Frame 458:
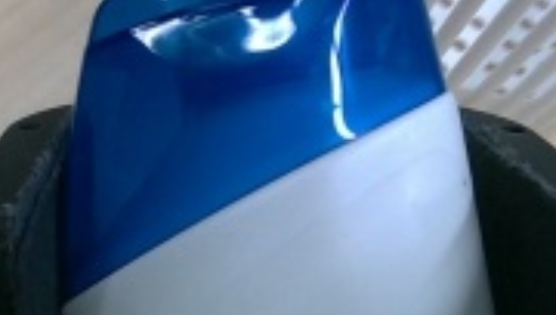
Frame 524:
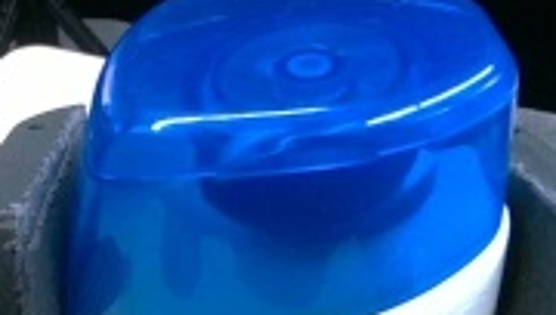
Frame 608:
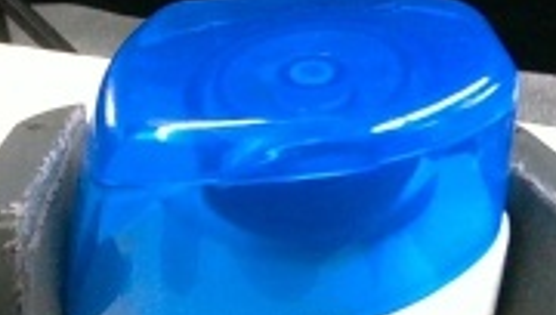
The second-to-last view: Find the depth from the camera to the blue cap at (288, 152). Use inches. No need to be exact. 3 inches.
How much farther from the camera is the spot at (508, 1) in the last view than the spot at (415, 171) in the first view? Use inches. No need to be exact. 43 inches.
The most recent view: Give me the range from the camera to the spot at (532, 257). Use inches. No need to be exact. 3 inches.
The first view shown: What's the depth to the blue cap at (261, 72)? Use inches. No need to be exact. 3 inches.
